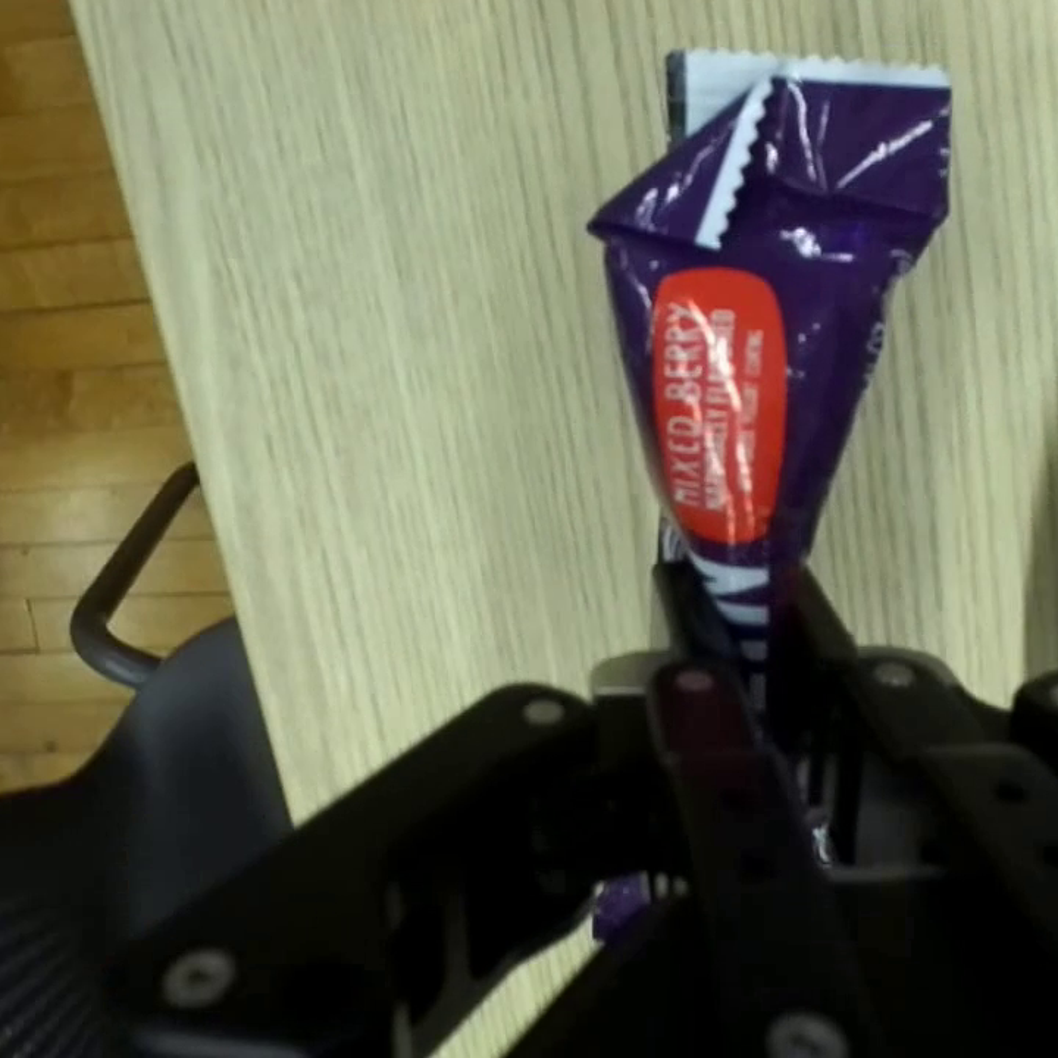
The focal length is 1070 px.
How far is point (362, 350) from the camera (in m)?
0.237
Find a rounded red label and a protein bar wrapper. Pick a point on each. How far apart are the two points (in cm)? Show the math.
Rounded red label: pixel (722, 379), depth ≈ 13.7 cm
Protein bar wrapper: pixel (767, 232), depth ≈ 13.1 cm
Gap across the image ≈ 1.8 cm
Depth gap = 13.7 − 13.1 = 0.6 cm
Straight-line distance = √(gap across the image² + depth gap²) = √(1.8² + 0.6²) = 1.9 cm
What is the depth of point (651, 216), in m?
0.134
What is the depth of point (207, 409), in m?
0.246
